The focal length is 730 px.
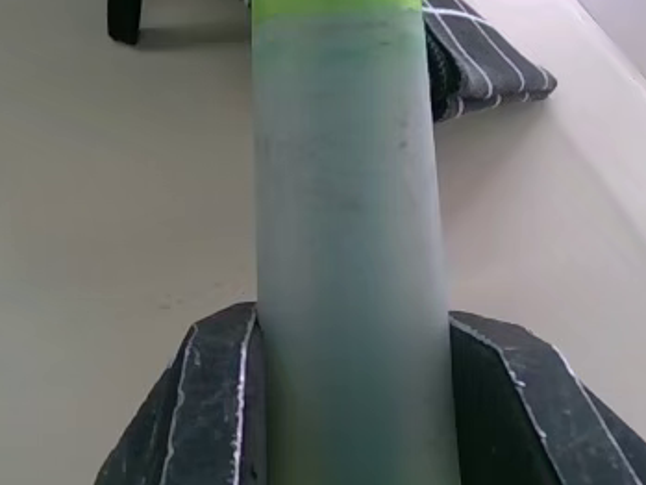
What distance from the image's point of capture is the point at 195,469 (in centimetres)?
6.0

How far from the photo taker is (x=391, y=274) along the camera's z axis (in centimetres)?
8.6

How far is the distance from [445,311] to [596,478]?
0.030 metres

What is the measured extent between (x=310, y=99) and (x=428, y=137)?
0.052 feet

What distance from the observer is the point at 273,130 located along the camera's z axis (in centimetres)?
9.3

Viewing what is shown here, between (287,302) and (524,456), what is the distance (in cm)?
3.3

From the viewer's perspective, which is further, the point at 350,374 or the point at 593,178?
the point at 593,178

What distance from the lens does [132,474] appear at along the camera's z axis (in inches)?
2.41

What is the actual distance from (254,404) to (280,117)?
37 millimetres

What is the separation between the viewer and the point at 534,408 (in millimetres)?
68

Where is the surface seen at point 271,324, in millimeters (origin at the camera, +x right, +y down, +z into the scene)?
(-6, 10, 87)

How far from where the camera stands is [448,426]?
0.083 metres

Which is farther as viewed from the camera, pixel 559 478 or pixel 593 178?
pixel 593 178

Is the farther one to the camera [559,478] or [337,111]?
[337,111]

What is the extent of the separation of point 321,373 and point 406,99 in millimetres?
36

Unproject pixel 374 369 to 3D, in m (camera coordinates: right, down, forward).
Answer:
(0.006, 0.014, 0.083)

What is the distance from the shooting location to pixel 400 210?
3.48 inches

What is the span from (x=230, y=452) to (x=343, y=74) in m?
0.050

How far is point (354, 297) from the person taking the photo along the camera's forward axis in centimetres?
8.6

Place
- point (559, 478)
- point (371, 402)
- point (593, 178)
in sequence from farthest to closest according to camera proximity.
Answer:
1. point (593, 178)
2. point (371, 402)
3. point (559, 478)

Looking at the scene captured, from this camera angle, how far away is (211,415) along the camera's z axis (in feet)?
0.218

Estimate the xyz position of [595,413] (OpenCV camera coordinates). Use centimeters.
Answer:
(2.5, 1.6, 6.8)

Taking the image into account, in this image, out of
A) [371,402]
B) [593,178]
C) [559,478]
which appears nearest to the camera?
[559,478]
